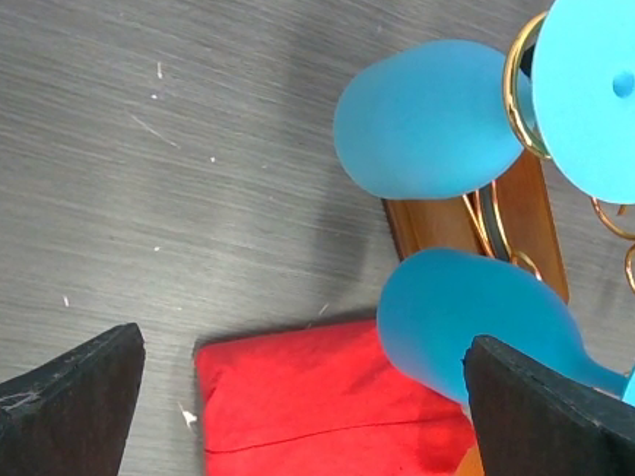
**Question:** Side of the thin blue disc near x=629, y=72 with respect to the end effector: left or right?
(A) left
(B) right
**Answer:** (B)

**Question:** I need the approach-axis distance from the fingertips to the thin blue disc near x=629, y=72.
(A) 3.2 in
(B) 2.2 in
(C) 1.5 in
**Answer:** (A)

